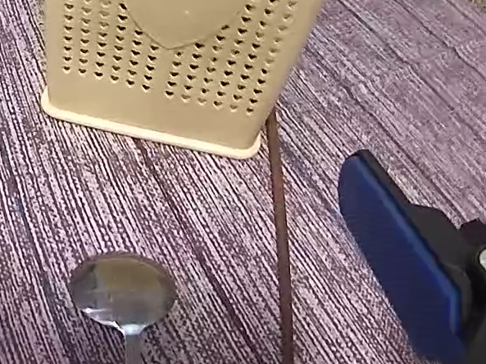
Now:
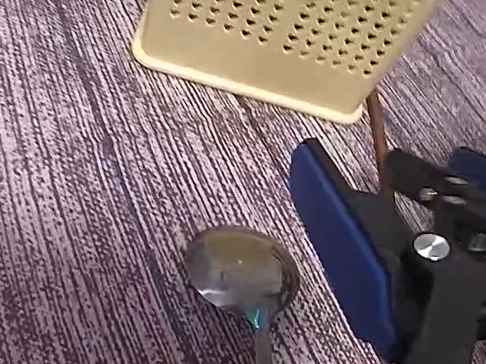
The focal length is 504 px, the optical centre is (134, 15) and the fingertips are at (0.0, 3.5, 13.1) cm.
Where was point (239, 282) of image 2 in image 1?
[123, 300]
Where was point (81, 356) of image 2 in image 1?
out of view
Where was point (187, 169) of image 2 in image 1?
[81, 204]
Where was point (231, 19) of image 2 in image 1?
[115, 71]
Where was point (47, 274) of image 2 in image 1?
out of view
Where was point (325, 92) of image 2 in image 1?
[217, 130]
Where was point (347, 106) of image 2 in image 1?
[242, 142]
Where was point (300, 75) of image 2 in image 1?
[189, 117]
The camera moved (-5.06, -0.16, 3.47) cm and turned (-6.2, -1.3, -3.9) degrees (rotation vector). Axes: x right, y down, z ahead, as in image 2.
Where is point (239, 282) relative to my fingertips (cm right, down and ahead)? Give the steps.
Same point in image 1: (123, 300)
Lens distortion: too large to triangulate
Depth ≈ 17.4 cm
Right of the camera ≈ 4.1 cm
Down from the camera ≈ 10.5 cm
Offset = (right, down, depth) − fingertips = (4.1, 10.5, 17.4) − (0.0, 3.5, 13.1) = (4.1, 7.0, 4.3) cm
Would the fingertips close on that exact spot? no
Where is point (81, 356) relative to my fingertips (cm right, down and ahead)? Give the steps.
Same point in image 1: out of view, so can't triangulate
Depth ≈ 14.7 cm
Right of the camera ≈ -1.9 cm
Down from the camera ≈ 12.0 cm
Offset = (right, down, depth) − fingertips = (-1.9, 12.0, 14.7) − (0.0, 3.5, 13.1) = (-1.9, 8.5, 1.6) cm
Would the fingertips close on that exact spot? no
